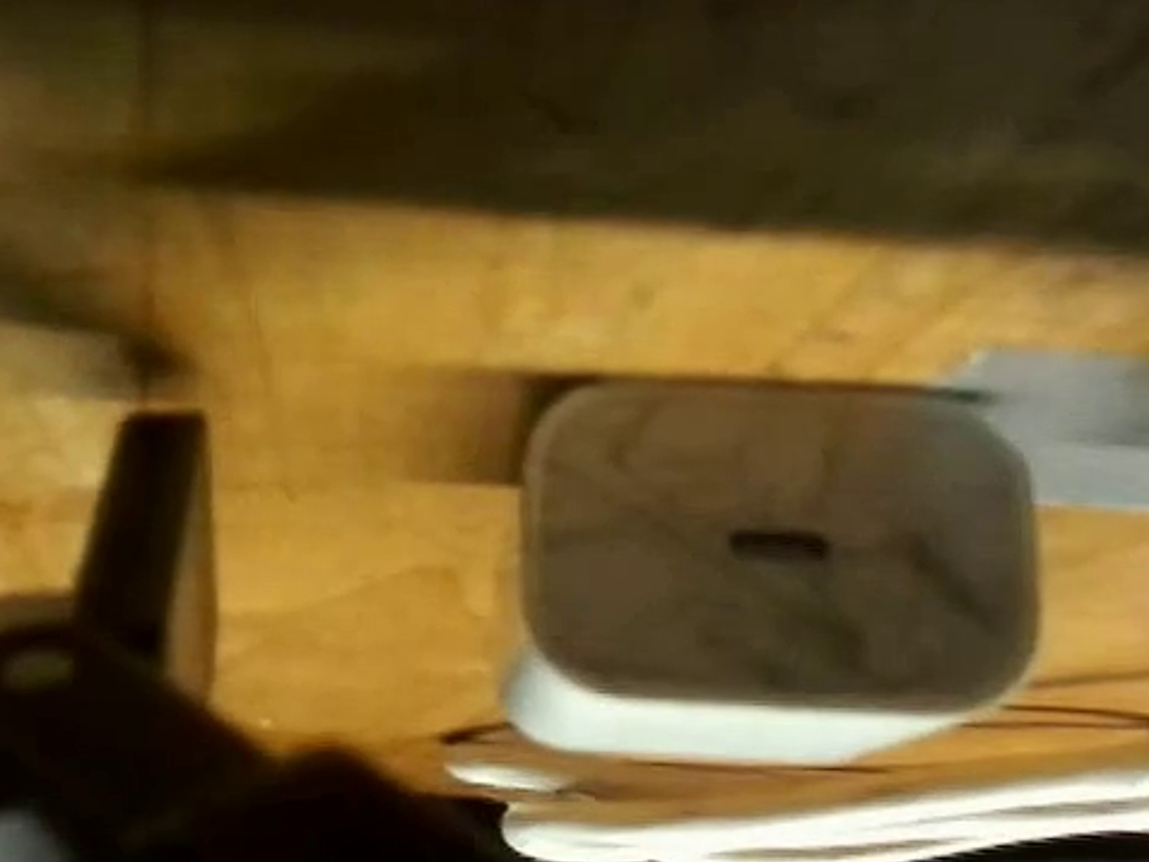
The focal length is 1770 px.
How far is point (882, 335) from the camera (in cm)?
13.2
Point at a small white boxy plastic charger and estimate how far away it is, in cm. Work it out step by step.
Pixel: (776, 586)
Edge pixels: (523, 564), (1036, 582)
Size in pixels = √((1036 - 523)² + (582 - 564)²) = 513 px
Physical size ≈ 4.1 cm
Distance from the camera = focal length × physical size / size in pixels = 1770 × 4.1 / 513 = 14.1 cm
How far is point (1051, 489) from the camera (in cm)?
17.3
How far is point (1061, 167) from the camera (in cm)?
10.3
